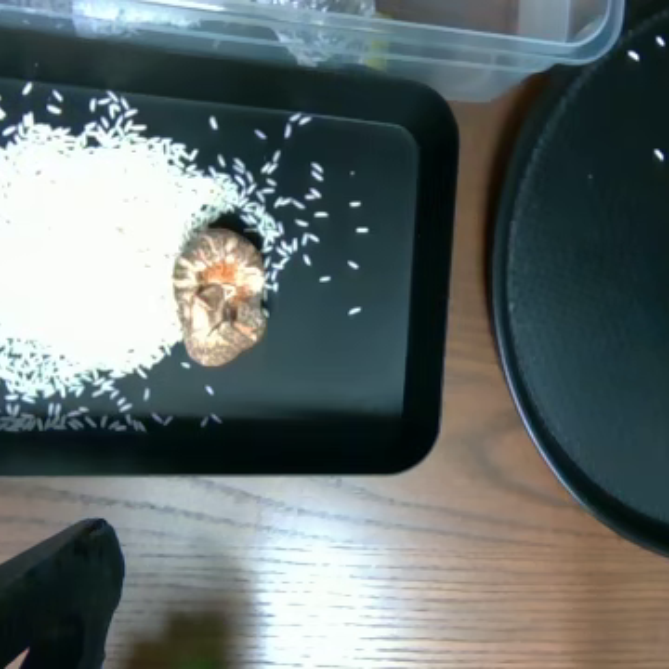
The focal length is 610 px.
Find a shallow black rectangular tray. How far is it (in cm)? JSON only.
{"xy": [329, 402], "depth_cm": 32.3}
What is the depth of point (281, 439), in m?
0.32
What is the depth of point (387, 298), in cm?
32.4
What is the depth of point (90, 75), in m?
0.28
